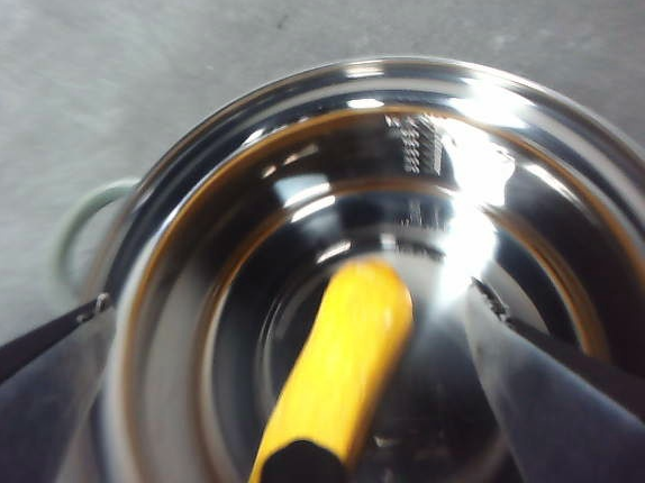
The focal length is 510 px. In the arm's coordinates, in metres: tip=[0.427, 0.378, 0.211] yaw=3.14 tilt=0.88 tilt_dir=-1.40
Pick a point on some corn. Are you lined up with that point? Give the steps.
Corn: pixel (339, 368)
Spot straight below the gripper: (338, 377)
Error right in the image ≈ 0.000 m
Error up in the image ≈ 0.004 m
Image right, in the arm's axes = (cos(yaw), sin(yaw)) = (cos(3.14), sin(3.14)) = (-1.000, 0.002)
Image up, in the arm's axes = (-sin(yaw), cos(yaw)) = (-0.002, -1.000)
Move = error right * image right + error up * image up = 0.000 * (-1.000, 0.002) + 0.004 * (-0.002, -1.000) = (0.000, -0.004) m
Target = tip + move = (0.427, 0.378) + (0.000, -0.004) = (0.427, 0.374) m
Length of the move = sqrt(0.000^2 + (-0.004)^2) = 0.004 m
Lined up (within 0.02 m)? 0.004 < 0.02, so yes
